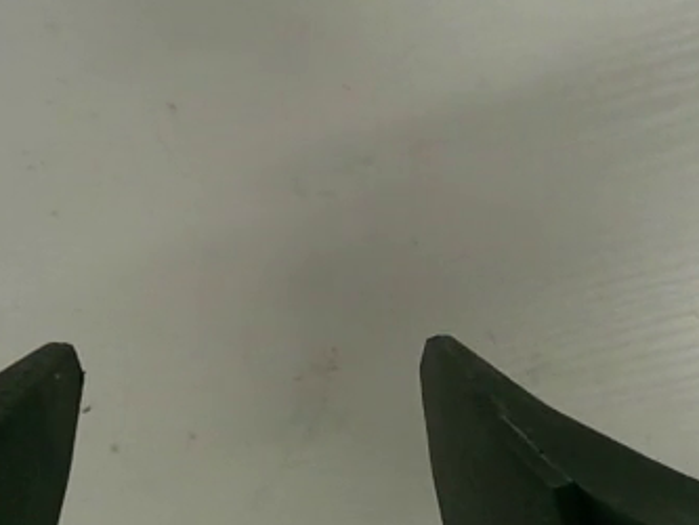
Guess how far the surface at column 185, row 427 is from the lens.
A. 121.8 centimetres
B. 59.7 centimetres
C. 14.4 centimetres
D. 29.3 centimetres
D.
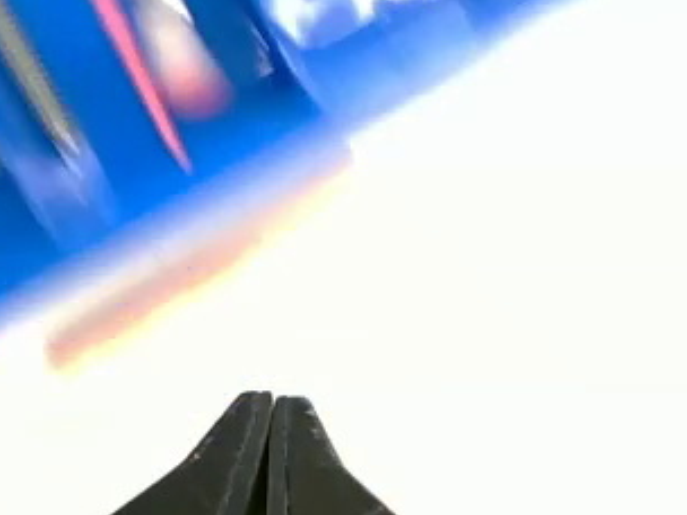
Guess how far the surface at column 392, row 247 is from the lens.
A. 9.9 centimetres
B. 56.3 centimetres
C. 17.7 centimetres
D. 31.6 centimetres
D.
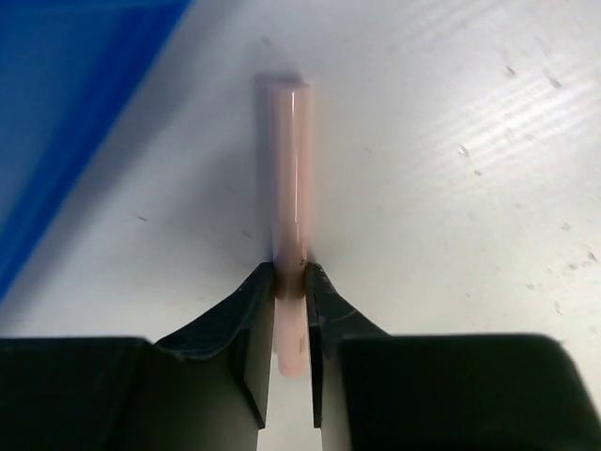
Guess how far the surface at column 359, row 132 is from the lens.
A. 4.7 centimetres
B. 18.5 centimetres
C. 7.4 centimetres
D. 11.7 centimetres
D.
